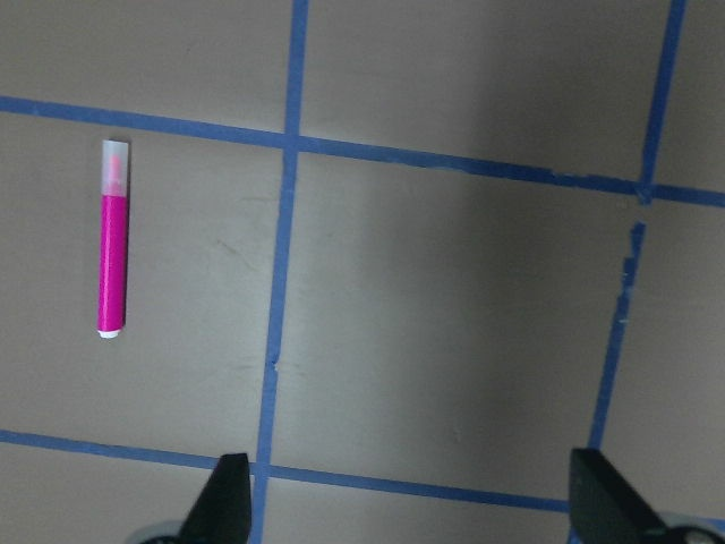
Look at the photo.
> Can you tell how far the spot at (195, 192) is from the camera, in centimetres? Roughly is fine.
The spot at (195, 192) sits about 34 cm away.
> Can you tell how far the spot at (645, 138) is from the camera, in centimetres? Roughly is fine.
The spot at (645, 138) sits about 33 cm away.
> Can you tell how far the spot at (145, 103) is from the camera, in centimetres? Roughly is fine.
The spot at (145, 103) sits about 33 cm away.
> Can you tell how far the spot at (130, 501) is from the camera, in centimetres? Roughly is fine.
The spot at (130, 501) sits about 38 cm away.
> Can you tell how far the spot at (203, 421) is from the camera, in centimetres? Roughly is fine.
The spot at (203, 421) sits about 37 cm away.
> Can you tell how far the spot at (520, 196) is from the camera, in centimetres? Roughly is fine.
The spot at (520, 196) sits about 34 cm away.
